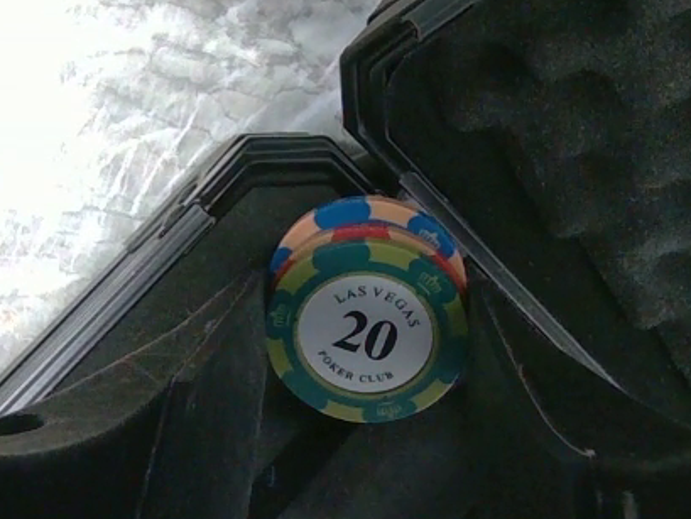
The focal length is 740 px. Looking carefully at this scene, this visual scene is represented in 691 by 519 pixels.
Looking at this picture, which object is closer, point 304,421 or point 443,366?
point 443,366

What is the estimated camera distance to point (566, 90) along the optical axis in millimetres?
142

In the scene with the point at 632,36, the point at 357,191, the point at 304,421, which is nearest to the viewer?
the point at 632,36

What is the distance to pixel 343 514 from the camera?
7.34 inches

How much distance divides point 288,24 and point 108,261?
0.251 ft

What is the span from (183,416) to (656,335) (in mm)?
132

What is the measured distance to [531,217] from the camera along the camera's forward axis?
0.159m

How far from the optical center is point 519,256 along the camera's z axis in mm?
157

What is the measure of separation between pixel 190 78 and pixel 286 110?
26 mm

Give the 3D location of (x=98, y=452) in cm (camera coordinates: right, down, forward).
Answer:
(-2.1, 1.6, 6.5)

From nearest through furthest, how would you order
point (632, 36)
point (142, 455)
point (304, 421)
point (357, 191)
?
point (142, 455) → point (632, 36) → point (357, 191) → point (304, 421)

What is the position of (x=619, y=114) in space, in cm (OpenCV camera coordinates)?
(5.5, -2.9, 14.1)

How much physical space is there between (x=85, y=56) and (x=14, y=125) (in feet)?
0.078

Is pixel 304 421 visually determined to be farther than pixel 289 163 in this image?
Yes

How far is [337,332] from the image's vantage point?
0.458 ft

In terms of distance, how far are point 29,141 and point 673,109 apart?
14.7 centimetres

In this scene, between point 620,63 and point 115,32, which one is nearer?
point 620,63

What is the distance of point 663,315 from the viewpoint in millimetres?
169

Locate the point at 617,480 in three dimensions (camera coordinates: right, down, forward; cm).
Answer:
(1.6, 1.3, 4.3)

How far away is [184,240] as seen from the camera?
0.472ft

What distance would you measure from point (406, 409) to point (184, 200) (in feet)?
0.199

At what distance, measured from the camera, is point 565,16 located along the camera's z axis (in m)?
0.130

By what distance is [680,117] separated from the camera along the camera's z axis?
0.137m
